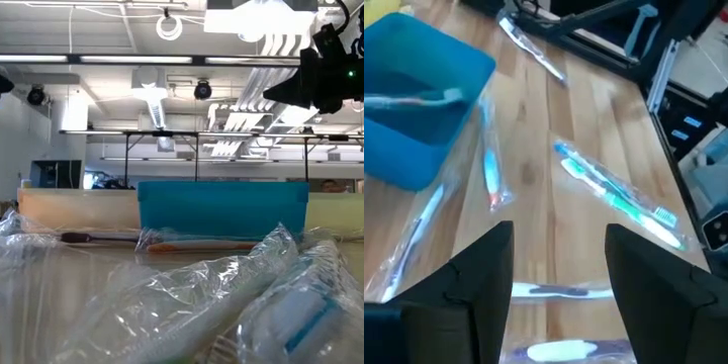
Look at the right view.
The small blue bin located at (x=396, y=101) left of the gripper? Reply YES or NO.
YES
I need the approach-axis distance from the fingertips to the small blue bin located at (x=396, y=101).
23.4 centimeters
